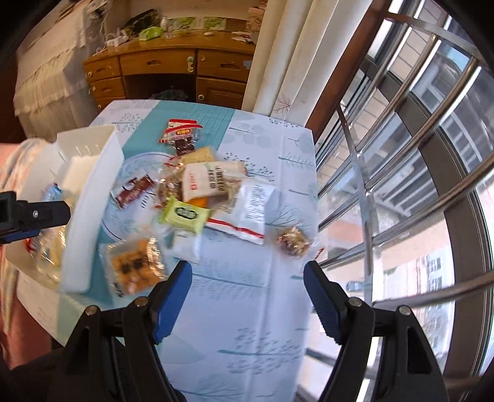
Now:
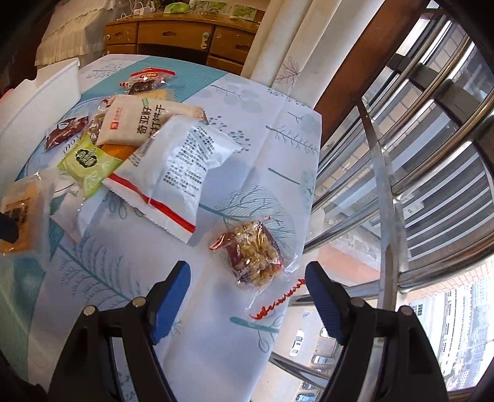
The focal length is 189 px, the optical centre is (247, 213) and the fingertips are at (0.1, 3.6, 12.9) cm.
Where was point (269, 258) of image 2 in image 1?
[304, 242]
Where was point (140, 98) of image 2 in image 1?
[201, 162]
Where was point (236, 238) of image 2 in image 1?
[287, 236]
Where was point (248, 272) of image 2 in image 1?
[296, 251]
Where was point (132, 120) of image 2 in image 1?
[204, 181]
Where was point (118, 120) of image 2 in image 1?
[195, 183]
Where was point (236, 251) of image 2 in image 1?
[288, 242]
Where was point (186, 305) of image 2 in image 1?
[269, 275]
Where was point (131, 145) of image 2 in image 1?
[208, 196]
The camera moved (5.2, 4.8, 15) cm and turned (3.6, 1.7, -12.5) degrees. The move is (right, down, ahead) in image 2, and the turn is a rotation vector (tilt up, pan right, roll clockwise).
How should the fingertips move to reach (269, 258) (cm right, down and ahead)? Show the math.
Same point in image 1: (304, 242)
Lens distortion: too large to triangulate
Depth by eye ≈ 14.7 cm
Right of the camera = (x - centre x) × depth / focal length = (269 - 247) × 14.7 / 189 = 1.7 cm
Down from the camera = (y - centre y) × depth / focal length = (258 - 213) × 14.7 / 189 = 3.5 cm
From the fingertips = (right, down, depth) - fingertips = (1.7, 3.5, 14.7) - (0.1, 3.6, 12.9) = (1.6, -0.1, 1.8) cm
Is that point where the fingertips would close? no
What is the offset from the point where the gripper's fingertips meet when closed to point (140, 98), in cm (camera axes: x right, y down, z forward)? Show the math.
Same point in image 1: (201, 162)
Lens distortion: too large to triangulate
Depth by eye ≈ 15.5 cm
Right of the camera ≈ -11.7 cm
Down from the camera ≈ -12.6 cm
From the fingertips = (right, down, depth) - fingertips = (-11.7, -12.6, 15.5) - (0.1, 3.6, 12.9) = (-11.8, -16.2, 2.6) cm
Is that point where the fingertips would close? no
